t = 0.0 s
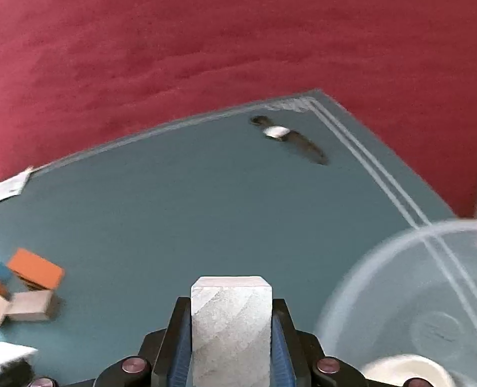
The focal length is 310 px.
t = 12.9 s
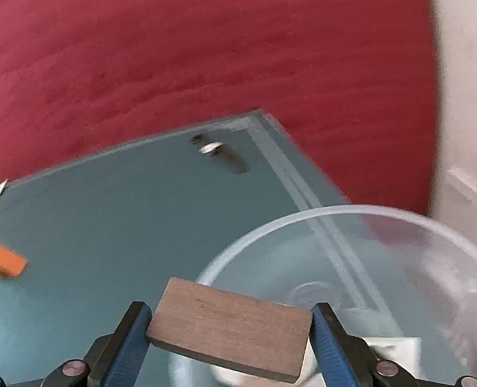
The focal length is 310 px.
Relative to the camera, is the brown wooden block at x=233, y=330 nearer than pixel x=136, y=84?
Yes.
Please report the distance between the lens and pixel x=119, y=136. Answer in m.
0.651 metres.
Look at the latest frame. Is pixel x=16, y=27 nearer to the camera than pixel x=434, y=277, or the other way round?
Pixel x=434, y=277.
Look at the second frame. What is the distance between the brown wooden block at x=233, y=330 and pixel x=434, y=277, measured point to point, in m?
0.191 metres.
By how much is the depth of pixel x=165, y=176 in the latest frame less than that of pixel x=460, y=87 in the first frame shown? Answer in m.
0.120 metres.
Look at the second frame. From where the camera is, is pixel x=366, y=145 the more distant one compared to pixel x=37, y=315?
Yes.
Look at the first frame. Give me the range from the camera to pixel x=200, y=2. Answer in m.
0.487 metres.
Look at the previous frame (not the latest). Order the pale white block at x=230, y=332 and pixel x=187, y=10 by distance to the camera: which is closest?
The pale white block at x=230, y=332.
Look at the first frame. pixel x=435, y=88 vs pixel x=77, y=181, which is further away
Pixel x=435, y=88.
